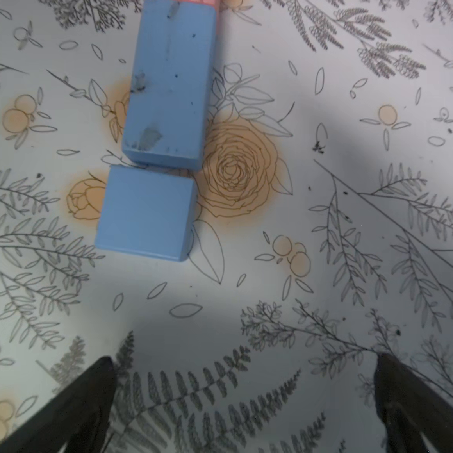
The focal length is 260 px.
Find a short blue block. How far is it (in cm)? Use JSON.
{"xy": [146, 211], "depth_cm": 9.6}
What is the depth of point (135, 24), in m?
0.121
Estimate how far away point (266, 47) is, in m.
0.125
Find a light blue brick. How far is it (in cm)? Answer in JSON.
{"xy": [168, 78], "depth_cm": 10.3}
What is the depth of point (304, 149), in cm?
12.0
